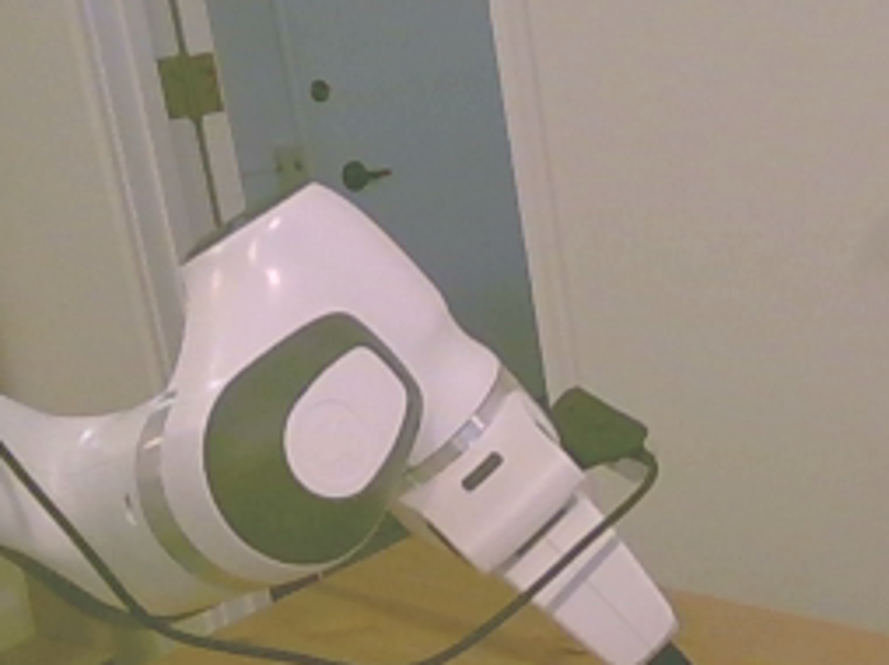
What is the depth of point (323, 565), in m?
0.548
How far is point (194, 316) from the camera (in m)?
0.577
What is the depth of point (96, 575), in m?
0.586
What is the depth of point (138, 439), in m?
0.565
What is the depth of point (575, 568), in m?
0.596
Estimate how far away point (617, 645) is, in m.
0.604
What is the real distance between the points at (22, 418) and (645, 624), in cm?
28.2
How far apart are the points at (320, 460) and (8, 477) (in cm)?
14.2
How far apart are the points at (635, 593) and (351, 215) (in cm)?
20.8
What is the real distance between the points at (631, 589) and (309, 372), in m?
0.170
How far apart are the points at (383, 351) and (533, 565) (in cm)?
11.3
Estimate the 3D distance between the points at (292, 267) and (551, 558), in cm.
16.6
